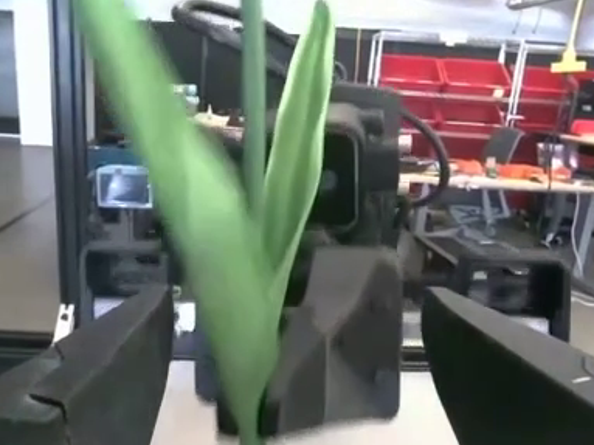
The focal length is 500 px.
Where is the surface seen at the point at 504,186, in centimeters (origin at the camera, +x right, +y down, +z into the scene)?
(121.3, -21.1, 306.7)

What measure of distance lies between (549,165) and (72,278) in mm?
3396

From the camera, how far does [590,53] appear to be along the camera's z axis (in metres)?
4.718

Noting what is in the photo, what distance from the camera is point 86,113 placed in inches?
24.87

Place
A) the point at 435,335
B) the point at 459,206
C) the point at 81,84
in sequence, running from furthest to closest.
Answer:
the point at 459,206 > the point at 81,84 > the point at 435,335

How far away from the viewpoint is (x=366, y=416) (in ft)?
0.571

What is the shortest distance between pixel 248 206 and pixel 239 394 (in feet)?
0.142

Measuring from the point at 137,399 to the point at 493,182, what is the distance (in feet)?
10.603

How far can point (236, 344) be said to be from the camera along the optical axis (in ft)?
0.346

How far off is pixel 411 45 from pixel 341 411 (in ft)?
15.015

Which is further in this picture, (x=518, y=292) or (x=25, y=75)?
(x=25, y=75)

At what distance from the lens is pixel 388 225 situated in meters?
0.216

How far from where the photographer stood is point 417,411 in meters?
0.706

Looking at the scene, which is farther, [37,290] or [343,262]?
[37,290]

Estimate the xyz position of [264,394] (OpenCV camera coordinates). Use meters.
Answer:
(-0.008, 0.041, 0.120)

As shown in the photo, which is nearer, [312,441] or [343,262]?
[343,262]

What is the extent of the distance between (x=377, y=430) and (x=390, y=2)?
4.569 m

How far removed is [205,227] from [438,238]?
2767mm

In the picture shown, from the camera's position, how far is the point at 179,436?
605mm

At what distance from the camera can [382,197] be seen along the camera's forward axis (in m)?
0.210

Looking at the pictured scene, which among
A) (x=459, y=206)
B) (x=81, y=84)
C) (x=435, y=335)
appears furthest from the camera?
(x=459, y=206)

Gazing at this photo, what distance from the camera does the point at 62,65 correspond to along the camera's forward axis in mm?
603

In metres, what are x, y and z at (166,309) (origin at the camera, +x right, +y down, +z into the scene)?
(-0.025, 0.017, 0.096)
